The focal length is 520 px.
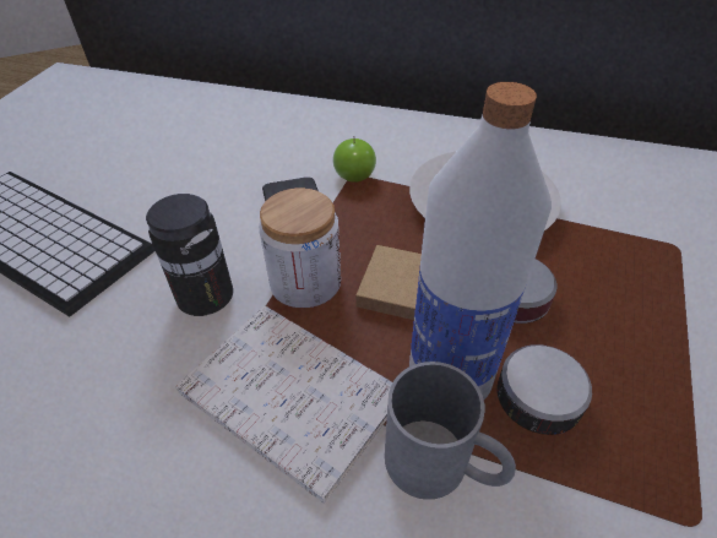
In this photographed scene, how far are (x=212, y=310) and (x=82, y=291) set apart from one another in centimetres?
15.8

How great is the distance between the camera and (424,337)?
0.459 meters

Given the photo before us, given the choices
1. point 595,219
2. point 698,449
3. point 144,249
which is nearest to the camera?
point 698,449

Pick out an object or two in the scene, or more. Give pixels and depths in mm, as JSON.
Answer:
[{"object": "can", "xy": [543, 390], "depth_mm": 487}, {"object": "bottle", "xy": [481, 240], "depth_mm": 350}, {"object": "jar", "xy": [300, 246], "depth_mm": 534}, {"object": "keyboard", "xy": [50, 243], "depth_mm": 663}]

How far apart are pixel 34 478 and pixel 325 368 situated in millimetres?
278

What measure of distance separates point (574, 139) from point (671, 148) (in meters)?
0.152

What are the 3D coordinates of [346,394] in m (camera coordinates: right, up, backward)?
(-0.012, -0.123, -0.511)

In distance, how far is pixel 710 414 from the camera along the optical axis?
0.507 metres

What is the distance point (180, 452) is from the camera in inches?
19.14

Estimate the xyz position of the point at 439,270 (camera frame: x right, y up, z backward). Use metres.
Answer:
(0.061, -0.001, -0.392)

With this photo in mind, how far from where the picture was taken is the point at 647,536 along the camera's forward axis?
0.430 meters

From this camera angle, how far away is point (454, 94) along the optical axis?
981 millimetres

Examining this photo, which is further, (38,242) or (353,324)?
(38,242)

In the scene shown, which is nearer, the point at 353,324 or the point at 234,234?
the point at 353,324

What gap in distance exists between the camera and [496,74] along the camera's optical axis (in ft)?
3.057

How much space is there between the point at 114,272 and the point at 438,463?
0.448 meters

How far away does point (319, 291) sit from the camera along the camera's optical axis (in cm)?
58.5

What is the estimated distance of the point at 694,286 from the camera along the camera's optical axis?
0.626m
